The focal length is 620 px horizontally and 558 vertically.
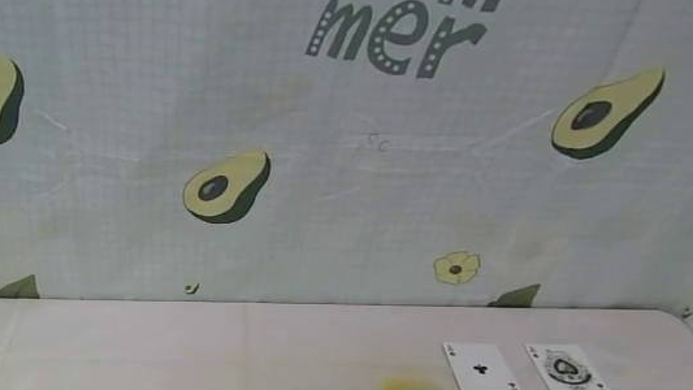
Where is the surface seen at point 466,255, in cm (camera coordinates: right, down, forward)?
(13.6, 8.1, 78.3)

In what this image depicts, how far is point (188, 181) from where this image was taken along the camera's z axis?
0.661 meters

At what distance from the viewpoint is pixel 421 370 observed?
2.309ft

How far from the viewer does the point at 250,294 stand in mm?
753

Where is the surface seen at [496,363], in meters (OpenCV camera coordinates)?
(0.164, 0.209, 0.728)

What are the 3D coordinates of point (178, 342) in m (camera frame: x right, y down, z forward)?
(-0.188, 0.185, 0.681)

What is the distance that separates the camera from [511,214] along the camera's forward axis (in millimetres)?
766

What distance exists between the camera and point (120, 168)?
62.8cm

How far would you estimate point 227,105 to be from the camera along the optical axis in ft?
2.024

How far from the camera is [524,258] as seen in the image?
2.622ft

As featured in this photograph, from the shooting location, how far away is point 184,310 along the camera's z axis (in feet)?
2.414

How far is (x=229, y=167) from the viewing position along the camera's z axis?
0.665 metres
